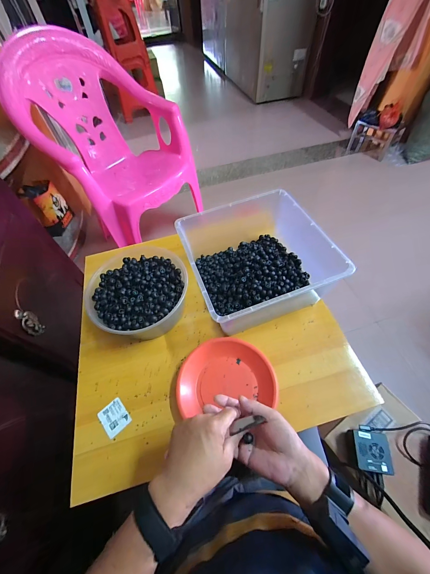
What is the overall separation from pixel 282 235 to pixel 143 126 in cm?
237.6

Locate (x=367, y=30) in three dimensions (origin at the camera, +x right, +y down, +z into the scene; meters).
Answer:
(0.993, -1.668, 1.537)

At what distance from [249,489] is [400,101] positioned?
7.044 ft

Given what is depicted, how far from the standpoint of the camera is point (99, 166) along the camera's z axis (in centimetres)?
116.1

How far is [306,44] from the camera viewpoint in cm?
179.6

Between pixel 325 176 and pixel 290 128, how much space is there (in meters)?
0.521

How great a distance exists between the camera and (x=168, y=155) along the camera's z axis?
117.1 centimetres

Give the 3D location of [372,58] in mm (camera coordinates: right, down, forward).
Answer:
(911, -1325, 1372)

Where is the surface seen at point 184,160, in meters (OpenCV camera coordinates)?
(-0.148, -0.611, 1.140)

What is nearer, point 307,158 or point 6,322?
point 6,322

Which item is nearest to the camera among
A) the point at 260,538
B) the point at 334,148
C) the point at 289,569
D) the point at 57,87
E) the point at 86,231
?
the point at 289,569

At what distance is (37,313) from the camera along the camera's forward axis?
1.857ft

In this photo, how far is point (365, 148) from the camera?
1741 mm

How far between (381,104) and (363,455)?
6.635 feet

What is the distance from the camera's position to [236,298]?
1.867 ft

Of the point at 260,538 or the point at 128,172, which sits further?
the point at 128,172

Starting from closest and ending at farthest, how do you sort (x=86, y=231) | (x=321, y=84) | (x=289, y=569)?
(x=289, y=569), (x=86, y=231), (x=321, y=84)

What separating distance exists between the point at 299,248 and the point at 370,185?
1.545 m

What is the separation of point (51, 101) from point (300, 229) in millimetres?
1155

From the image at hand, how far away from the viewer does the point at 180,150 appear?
112.1 centimetres

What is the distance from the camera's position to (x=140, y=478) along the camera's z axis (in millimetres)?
410

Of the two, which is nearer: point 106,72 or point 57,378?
point 57,378

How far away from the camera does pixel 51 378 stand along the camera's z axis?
579 mm
